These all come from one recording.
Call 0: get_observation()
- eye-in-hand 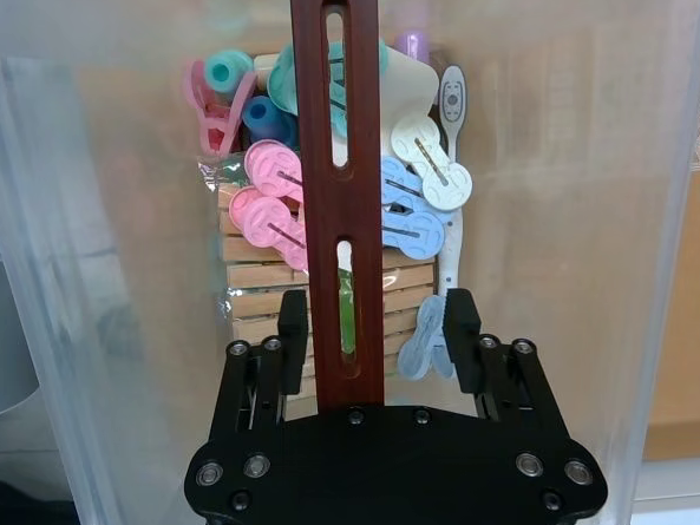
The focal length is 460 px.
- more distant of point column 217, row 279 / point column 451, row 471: point column 217, row 279
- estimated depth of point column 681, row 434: 34.1 centimetres
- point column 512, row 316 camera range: 31.3 centimetres
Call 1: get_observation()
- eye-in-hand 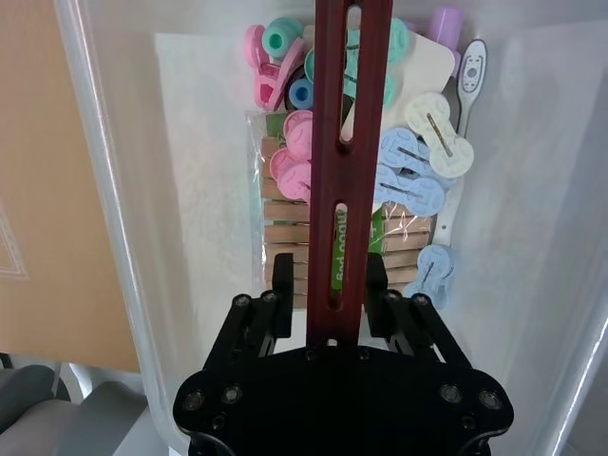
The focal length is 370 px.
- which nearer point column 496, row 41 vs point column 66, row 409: point column 496, row 41
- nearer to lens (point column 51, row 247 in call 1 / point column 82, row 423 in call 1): point column 51, row 247 in call 1
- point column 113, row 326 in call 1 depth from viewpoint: 46.4 centimetres
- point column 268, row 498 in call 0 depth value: 10.3 centimetres
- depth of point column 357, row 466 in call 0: 11.0 centimetres
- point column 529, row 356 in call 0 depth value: 15.1 centimetres
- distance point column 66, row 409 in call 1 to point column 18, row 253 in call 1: 28.7 centimetres
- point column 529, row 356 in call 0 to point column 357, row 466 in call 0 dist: 7.2 centimetres
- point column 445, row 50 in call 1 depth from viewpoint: 20.6 centimetres
